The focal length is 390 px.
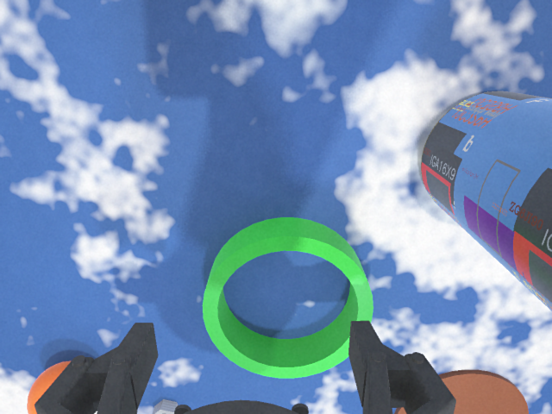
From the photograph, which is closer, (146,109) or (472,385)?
(146,109)

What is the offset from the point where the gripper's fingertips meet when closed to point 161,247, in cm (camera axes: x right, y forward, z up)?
(-5.5, 5.0, 3.6)

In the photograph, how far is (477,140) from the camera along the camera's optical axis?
6.04 inches

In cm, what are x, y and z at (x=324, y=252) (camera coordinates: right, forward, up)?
(2.5, 19.6, -2.3)

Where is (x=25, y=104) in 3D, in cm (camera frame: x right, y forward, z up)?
(-12.4, 19.2, 5.1)

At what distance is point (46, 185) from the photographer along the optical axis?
0.681 ft

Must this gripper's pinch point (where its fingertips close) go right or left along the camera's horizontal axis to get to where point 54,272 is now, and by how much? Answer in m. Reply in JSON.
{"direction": "left", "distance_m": 0.120}

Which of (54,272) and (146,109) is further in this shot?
(54,272)

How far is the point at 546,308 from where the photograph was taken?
0.237 metres

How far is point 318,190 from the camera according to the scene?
20.9 centimetres

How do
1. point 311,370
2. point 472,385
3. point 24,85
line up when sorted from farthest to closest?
point 472,385, point 311,370, point 24,85

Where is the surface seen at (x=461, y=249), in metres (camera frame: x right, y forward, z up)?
(0.107, 0.222, -0.025)

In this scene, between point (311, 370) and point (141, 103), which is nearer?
point (141, 103)

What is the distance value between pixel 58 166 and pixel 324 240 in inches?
5.70

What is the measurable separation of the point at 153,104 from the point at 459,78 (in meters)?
0.150

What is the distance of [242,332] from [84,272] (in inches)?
3.94

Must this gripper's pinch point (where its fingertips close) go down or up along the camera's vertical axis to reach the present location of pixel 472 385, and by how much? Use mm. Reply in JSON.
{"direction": "down", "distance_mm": 59}

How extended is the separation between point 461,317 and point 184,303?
171mm

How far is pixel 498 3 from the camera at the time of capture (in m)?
0.176

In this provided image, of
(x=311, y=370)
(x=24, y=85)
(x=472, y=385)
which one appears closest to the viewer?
(x=24, y=85)

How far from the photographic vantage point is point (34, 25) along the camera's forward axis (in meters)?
0.179

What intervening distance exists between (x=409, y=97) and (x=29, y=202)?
0.681 feet

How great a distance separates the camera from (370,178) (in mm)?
207

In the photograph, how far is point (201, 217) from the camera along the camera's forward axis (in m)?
0.215

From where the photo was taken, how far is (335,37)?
0.594 ft

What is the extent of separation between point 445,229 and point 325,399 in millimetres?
142

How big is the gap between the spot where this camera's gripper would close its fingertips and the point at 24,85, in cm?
16.4
